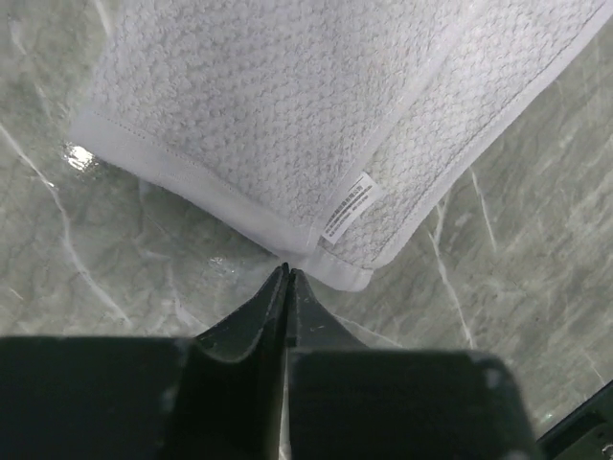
**What's the distance from my viewpoint to the white label? No need to be exact. Spell it out.**
One hundred fifty millimetres

**What's the distance from my viewpoint to the towel at column 261, row 109? No need to be exact. Spell it out.**
One hundred twenty-seven millimetres

**Side offset from my fingertips to the white label? No need to be exact. Spell it out.**
Thirty millimetres to the right

